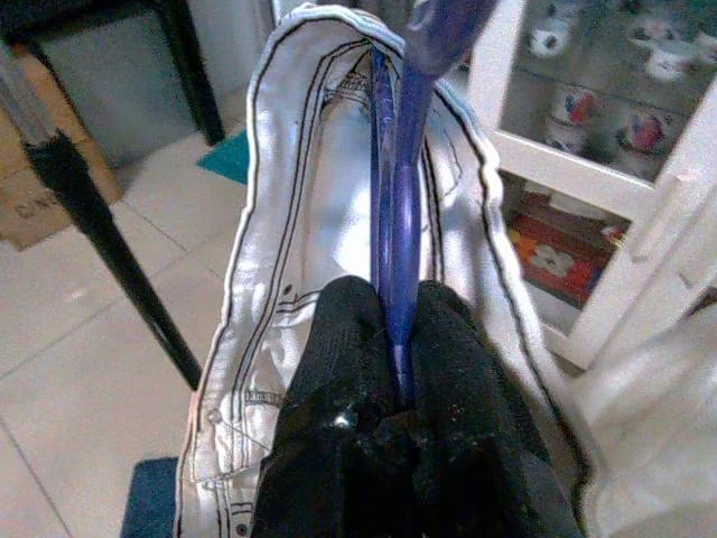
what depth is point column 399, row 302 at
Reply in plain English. I'd estimate 76 mm.
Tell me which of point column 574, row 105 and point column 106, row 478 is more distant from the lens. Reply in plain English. Point column 106, row 478, it's more distant.
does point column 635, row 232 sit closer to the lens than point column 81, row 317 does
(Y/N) Y
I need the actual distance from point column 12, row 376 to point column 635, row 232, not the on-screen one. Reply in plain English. Just about 1203 mm.
